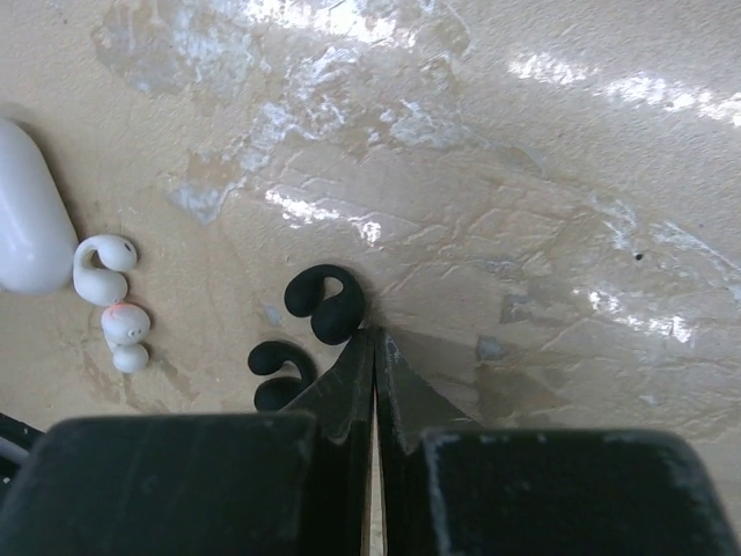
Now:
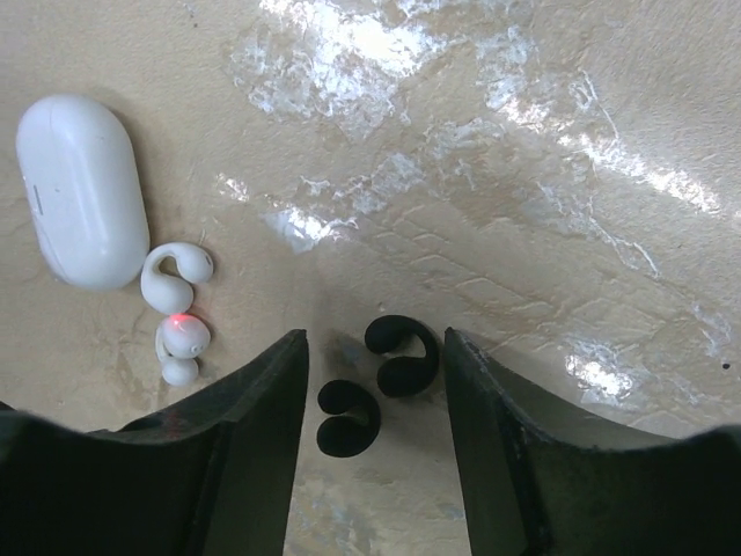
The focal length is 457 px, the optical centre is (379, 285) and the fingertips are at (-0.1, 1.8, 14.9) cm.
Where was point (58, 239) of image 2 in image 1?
out of view
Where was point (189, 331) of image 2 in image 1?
[123, 318]
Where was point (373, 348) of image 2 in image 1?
[290, 306]
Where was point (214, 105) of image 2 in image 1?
[101, 96]
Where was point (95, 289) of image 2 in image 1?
[35, 293]
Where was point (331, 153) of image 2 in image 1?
[210, 118]
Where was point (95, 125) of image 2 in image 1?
[0, 139]
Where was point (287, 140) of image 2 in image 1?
[169, 115]
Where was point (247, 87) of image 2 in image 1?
[123, 71]
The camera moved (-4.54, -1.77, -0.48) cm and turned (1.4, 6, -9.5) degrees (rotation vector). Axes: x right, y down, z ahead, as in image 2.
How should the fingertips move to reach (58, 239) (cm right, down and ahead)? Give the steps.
Same point in image 1: out of view, so can't triangulate
Estimated depth ≈ 15.2 cm
Right of the camera = (x - centre x) × depth / focal length = (58 - 379) × 15.2 / 457 = -10.7 cm
Down from the camera = (y - centre y) × depth / focal length = (239 - 285) × 15.2 / 457 = -1.5 cm
From the fingertips = (right, down, depth) - fingertips = (-10.7, -1.5, 15.2) - (-0.1, 1.8, 14.9) = (-10.6, -3.3, 0.3) cm
Would closing now pinch that exact spot? no
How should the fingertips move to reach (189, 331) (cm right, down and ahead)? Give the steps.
Same point in image 1: (123, 318)
Lens distortion: small
Corrected for the turn = (123, 318) rotated by (-1.4, -6, 9.5) degrees = (53, 282)
Parallax in x = 53 - 189 = -136 px
Pixels from centre = 53 - 379 = -326 px
Depth = (focal length × move right - pixels from centre × move ahead) / parallax = (457 × (-4.54) - (-326) × (-0.48)) / (-136) = (-2074.78 - 156.48) / (-136) = -2231.26 / (-136) = 16.4 cm
Right of the camera = (x - centre x) × depth / focal length = (189 - 379) × 16.4 / 457 = -6.8 cm
Down from the camera = (y - centre y) × depth / focal length = (331 - 285) × 16.4 / 457 = 1.7 cm
From the fingertips = (right, down, depth) - fingertips = (-6.8, 1.7, 16.4) - (-0.1, 1.8, 14.9) = (-6.7, -0.1, 1.5) cm
Would closing now pinch that exact spot? no
